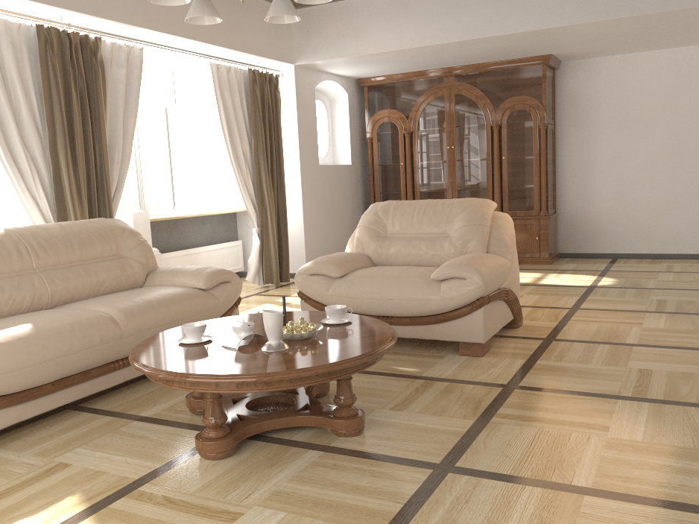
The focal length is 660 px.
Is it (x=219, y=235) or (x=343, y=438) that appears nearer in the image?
(x=343, y=438)

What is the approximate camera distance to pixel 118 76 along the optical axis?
5142 mm

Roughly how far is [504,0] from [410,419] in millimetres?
4448

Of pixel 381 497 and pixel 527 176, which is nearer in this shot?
pixel 381 497

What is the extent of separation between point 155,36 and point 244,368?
12.8ft

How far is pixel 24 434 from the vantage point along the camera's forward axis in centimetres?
300

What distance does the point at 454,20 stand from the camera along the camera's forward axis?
244 inches

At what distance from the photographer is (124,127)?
5.23 metres

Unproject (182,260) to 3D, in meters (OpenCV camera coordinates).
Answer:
(-1.68, -0.01, 6.70)

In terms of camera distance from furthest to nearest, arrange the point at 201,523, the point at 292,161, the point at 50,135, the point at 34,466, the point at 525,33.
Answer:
the point at 292,161
the point at 525,33
the point at 50,135
the point at 34,466
the point at 201,523

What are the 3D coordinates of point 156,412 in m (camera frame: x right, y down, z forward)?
(-0.93, 0.73, 3.19)

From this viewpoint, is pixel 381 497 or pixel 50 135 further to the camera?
pixel 50 135

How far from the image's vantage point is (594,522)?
1994mm

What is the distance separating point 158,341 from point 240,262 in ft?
15.1

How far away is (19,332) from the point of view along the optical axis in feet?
9.74

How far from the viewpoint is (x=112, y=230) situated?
4.20 m

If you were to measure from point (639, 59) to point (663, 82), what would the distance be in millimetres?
367

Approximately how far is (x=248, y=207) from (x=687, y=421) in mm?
4786

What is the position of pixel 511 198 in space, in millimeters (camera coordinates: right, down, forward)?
(1867, -729, 7603)

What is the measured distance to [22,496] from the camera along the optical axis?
237 centimetres

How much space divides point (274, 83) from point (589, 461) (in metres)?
5.44

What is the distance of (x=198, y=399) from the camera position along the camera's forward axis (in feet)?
10.1

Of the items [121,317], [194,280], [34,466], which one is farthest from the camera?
[194,280]
